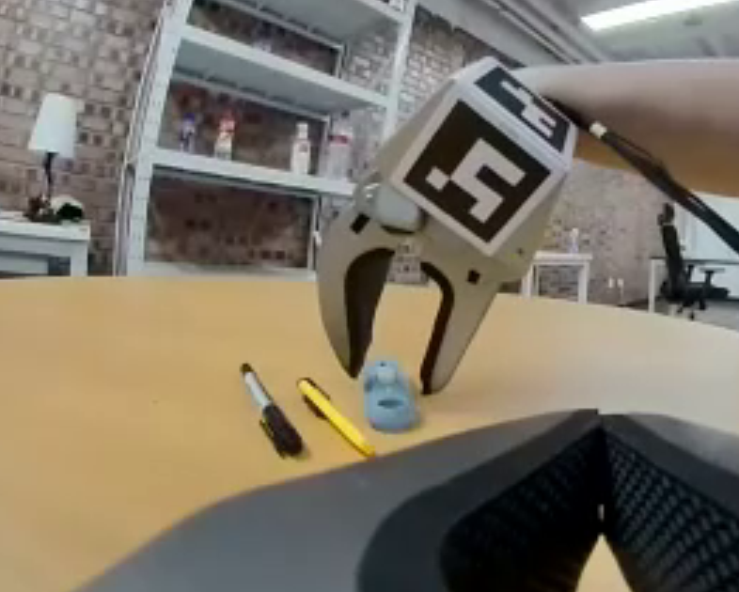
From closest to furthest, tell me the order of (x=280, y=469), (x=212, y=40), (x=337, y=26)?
(x=280, y=469) → (x=212, y=40) → (x=337, y=26)

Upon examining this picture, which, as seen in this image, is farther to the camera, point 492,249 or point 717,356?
point 717,356

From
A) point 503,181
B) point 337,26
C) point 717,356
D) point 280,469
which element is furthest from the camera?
point 337,26

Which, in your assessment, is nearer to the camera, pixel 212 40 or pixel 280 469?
pixel 280 469

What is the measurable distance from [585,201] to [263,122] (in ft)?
9.399

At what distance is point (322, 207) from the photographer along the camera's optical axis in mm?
2425

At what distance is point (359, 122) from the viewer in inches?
96.50

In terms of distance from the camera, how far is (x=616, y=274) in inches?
155.76

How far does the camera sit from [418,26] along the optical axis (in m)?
2.460

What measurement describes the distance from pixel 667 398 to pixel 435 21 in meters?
2.908

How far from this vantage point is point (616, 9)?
1.867m

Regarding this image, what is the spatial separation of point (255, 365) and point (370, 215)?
0.203m

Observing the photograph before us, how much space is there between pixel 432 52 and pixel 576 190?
187.6 cm

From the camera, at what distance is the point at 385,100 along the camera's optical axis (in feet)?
6.020

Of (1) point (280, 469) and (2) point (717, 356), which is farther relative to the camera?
(2) point (717, 356)

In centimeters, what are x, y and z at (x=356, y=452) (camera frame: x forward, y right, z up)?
(24.4, -1.0, -8.3)

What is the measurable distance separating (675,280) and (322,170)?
106.47 inches

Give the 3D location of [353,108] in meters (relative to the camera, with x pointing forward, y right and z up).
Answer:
(1.995, -0.119, 0.862)

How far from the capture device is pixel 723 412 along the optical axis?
23.2cm

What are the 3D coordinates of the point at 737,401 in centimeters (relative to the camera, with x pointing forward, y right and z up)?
(24.4, 26.0, -9.8)

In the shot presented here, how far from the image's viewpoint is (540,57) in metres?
2.929

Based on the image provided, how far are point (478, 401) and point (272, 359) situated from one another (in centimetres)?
18.0

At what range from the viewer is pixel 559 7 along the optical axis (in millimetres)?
2545
